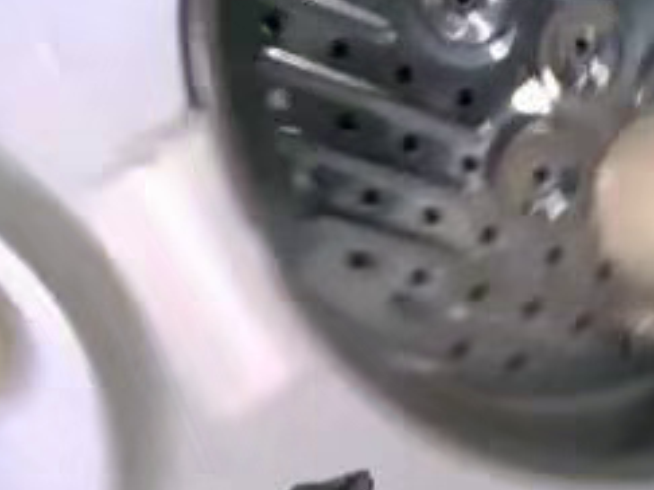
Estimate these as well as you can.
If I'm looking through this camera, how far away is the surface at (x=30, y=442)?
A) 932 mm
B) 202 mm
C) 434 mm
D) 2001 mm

C

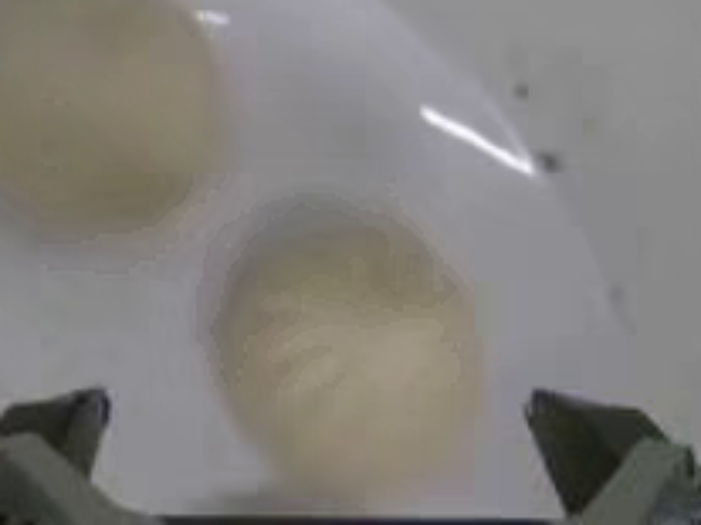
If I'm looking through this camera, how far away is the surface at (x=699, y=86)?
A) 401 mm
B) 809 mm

A

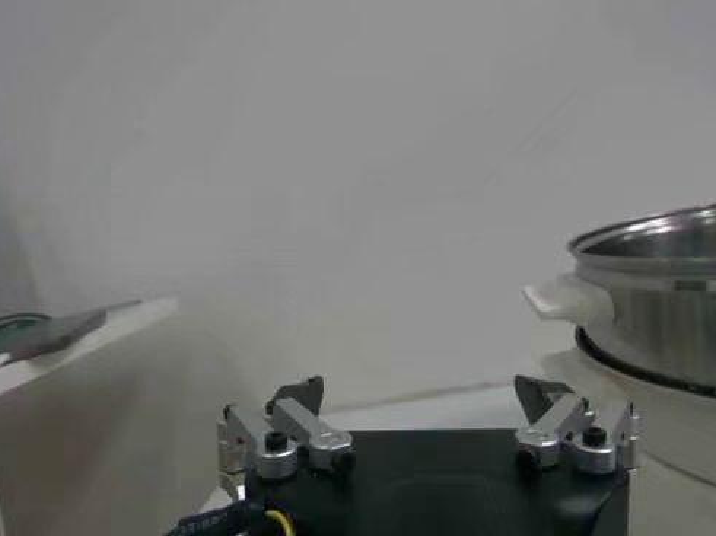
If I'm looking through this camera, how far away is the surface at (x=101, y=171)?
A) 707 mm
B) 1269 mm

A

